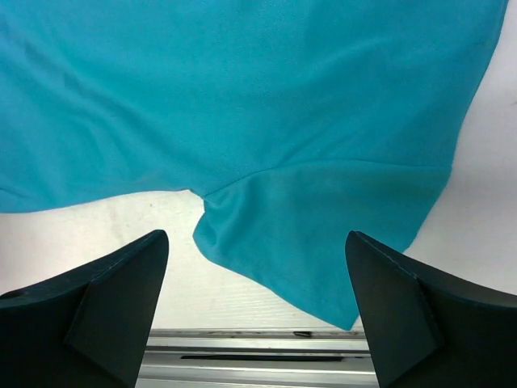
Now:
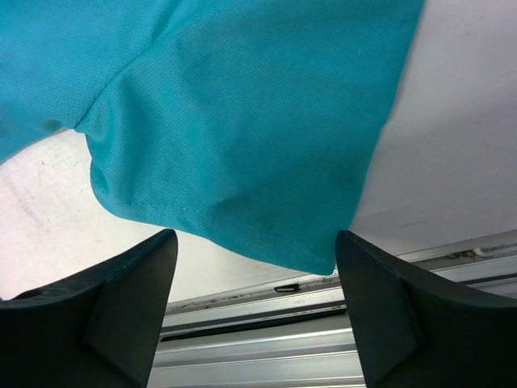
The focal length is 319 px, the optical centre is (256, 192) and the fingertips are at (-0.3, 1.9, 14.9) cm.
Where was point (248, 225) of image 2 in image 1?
[304, 288]
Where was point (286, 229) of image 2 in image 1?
[328, 294]
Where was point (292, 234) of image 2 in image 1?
[331, 298]
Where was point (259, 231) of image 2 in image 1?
[310, 292]
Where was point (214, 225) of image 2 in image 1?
[278, 281]
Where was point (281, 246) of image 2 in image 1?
[323, 306]
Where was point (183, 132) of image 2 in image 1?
[277, 218]
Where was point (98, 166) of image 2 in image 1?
[211, 225]
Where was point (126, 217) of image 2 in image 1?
[216, 262]
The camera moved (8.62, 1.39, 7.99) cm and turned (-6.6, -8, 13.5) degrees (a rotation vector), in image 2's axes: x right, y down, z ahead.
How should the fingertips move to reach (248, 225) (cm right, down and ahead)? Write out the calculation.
Match in image 1: (304, 288)
Lens distortion: small
With the camera's turn undone = (304, 288) rotated by (6.6, 8, -13.5) degrees = (366, 233)
Disparity in x = 366 - 248 = 118 px
Pixels from centre = 366 - 256 = 110 px
Depth = (focal length * move right - pixels from centre * move ahead) / disparity = (319 * 8.62 - 110 * 7.99) / 118 = (2749.78 - 878.9) / 118 = 1870.88 / 118 = 15.9 cm
Right of the camera = (x - centre x) * depth / focal length = (248 - 256) * 15.9 / 319 = -0.4 cm
Down from the camera = (y - centre y) * depth / focal length = (225 - 192) * 15.9 / 319 = 1.6 cm
Offset = (right, down, depth) - fingertips = (-0.4, 1.6, 15.9) - (-0.3, 1.9, 14.9) = (-0.1, -0.3, 1.0) cm
Between the fingers? maybe
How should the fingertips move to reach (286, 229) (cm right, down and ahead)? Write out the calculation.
Match in image 1: (328, 294)
Lens distortion: small
With the camera's turn undone = (328, 294) rotated by (6.6, 8, -13.5) degrees = (392, 234)
Disparity in x = 392 - 286 = 106 px
Pixels from centre = 392 - 256 = 136 px
Depth = (focal length * move right - pixels from centre * move ahead) / disparity = (319 * 8.62 - 136 * 7.99) / 106 = (2749.78 - 1086.64) / 106 = 1663.14 / 106 = 15.7 cm
Right of the camera = (x - centre x) * depth / focal length = (286 - 256) * 15.7 / 319 = 1.5 cm
Down from the camera = (y - centre y) * depth / focal length = (229 - 192) * 15.7 / 319 = 1.8 cm
Offset = (right, down, depth) - fingertips = (1.5, 1.8, 15.7) - (-0.3, 1.9, 14.9) = (1.8, -0.1, 0.8) cm
Between the fingers? maybe
